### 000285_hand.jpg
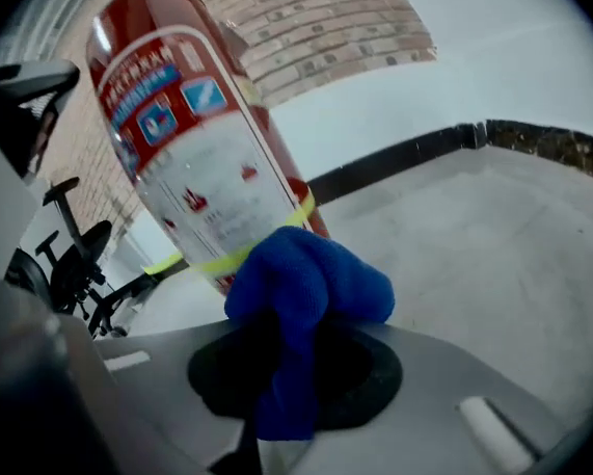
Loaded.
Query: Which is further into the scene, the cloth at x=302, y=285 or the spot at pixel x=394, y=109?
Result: spot at pixel x=394, y=109
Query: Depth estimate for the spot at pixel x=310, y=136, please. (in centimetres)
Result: 40.7
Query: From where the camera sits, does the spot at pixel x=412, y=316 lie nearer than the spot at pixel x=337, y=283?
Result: No.
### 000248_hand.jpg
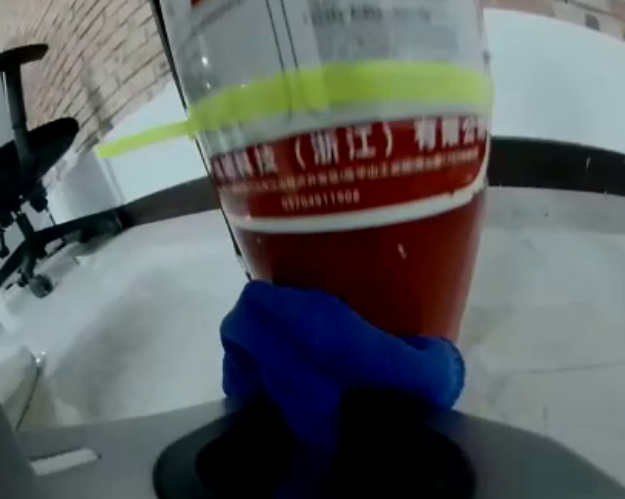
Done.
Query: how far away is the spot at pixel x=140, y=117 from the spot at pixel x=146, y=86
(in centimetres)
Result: 9.0
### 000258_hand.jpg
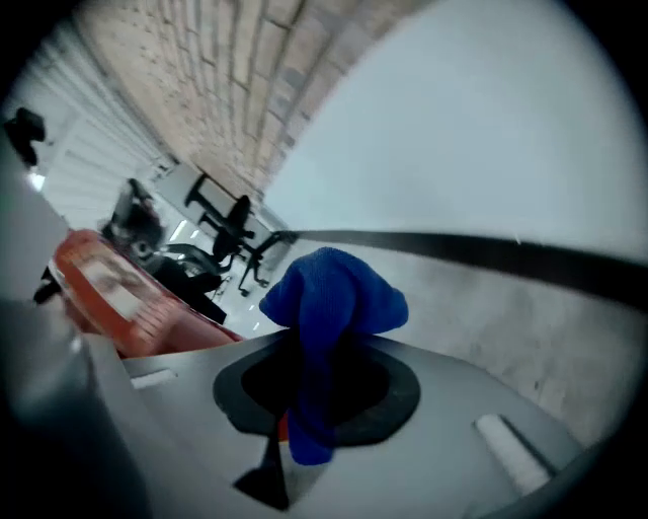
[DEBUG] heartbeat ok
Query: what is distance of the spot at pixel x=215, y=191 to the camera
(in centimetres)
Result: 149.8
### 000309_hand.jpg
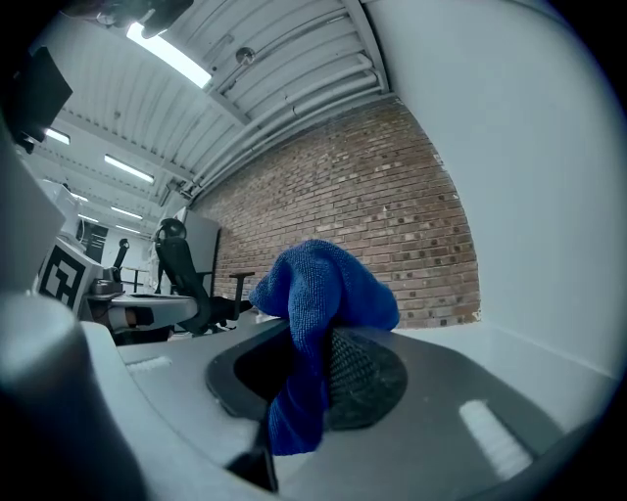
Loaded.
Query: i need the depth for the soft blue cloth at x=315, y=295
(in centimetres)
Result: 8.8
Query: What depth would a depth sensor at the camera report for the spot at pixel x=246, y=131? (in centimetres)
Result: 148.3
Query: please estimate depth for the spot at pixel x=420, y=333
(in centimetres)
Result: 65.7
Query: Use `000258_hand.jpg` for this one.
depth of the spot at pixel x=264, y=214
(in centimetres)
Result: 118.9
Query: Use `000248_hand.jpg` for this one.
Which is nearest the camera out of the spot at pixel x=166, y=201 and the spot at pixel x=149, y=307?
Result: spot at pixel x=149, y=307
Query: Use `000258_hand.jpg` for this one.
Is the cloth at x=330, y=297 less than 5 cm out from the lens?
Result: No.
